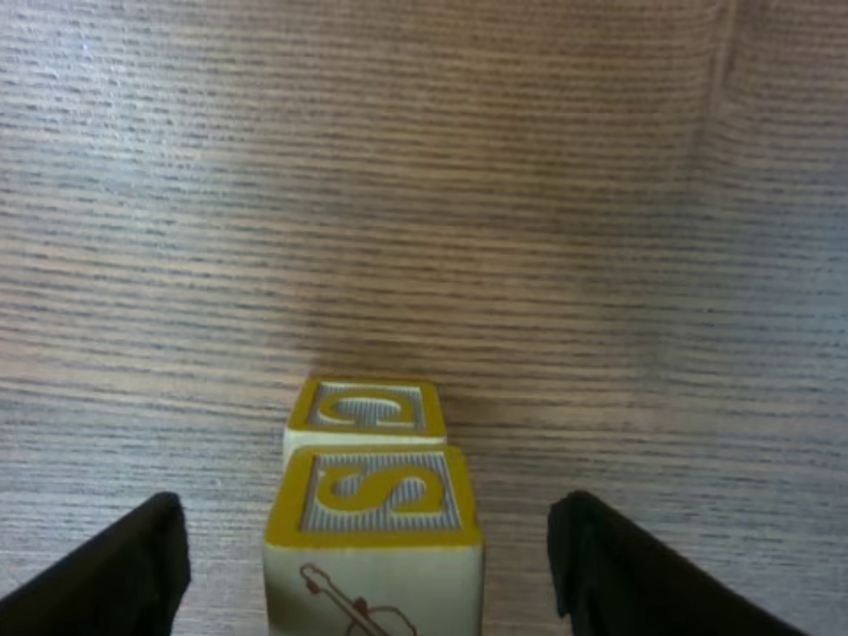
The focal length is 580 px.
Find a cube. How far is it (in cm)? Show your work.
Location: (373, 536)
Edges: (264, 540), (481, 540)
Span in the image = 481 - 264 = 217 px
Actual span ≈ 3.0 cm
Distance = focal length * actual span / span in the image = 580 * 3.0 / 217 = 8.0 cm
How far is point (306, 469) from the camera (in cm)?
9.4
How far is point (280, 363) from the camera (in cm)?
13.2
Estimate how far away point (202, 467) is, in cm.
13.8
